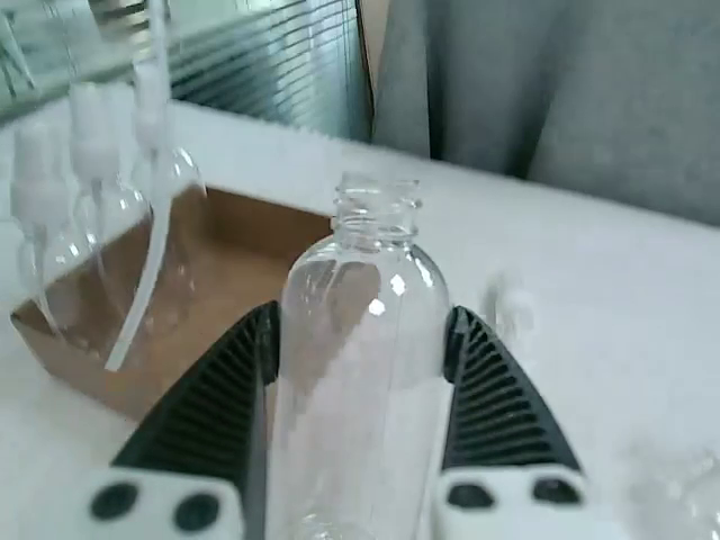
If you measured straight from the point at column 25, row 493 to the point at column 673, row 79 with a ruler, what would you get? 46.3 cm
If you measured straight from the point at column 457, row 270 to the point at column 461, row 154 with a ruler, what would you get? 18.0 cm
If you measured straight from the point at column 695, row 128 to the point at column 685, row 169 with a ruler, what would you get? 3.1 cm
Need to know if the point at column 25, row 493 is further from the camera than the point at column 673, row 79. no
How far does the camera sit from the point at column 685, row 169? 37.6 cm
Depth-wise, which is further back, the point at column 695, row 128 or the point at column 385, row 100? the point at column 385, row 100
